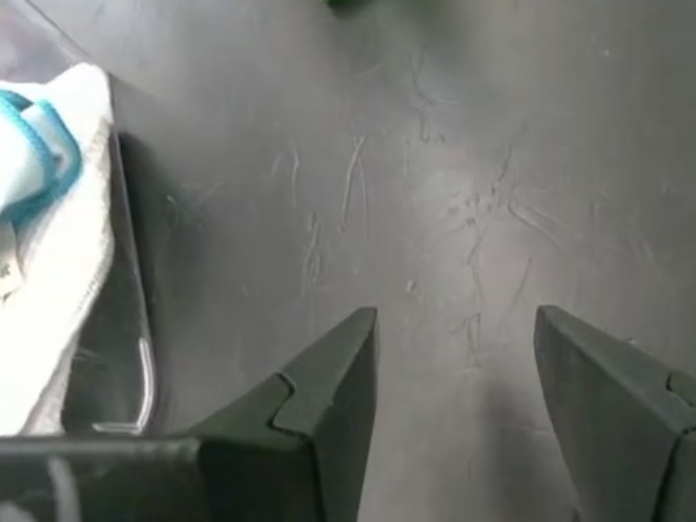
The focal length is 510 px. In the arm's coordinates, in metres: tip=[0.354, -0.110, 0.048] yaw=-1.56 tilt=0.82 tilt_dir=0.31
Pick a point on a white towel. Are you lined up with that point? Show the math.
White towel: pixel (57, 286)
Spot straight below the gripper: (496, 372)
Error right in the picture ≈ -0.167 m
Error up in the picture ≈ 0.039 m
Picture right, in the arm's axes = (cos(yaw), sin(yaw)) = (cos(-1.56), sin(-1.56)) = (0.011, -1.000)
Picture up, in the arm's axes = (-sin(yaw), cos(yaw)) = (1.000, 0.011)
Move = error right × picture right + error up × picture up = -0.167 × (0.011, -1.000) + 0.039 × (1.000, 0.011) = (0.037, 0.167) m
New position = tip + move = (0.354, -0.110) + (0.037, 0.167) = (0.391, 0.057) m
Length of the move = √(0.037² + 0.167²) = 0.171 m
Lined up (within 0.02 m)? 0.171 ≥ 0.02, so no
